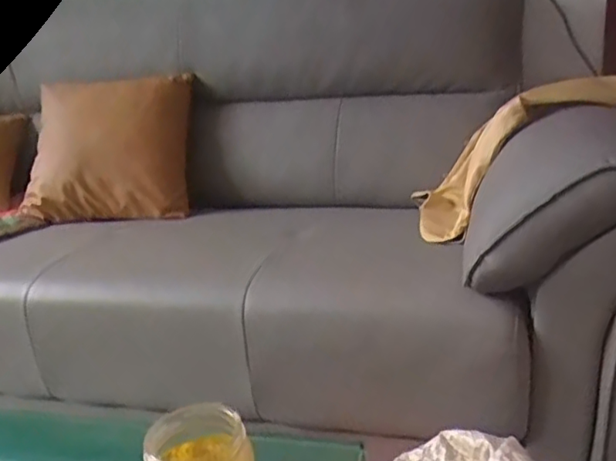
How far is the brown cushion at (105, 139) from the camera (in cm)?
139.9
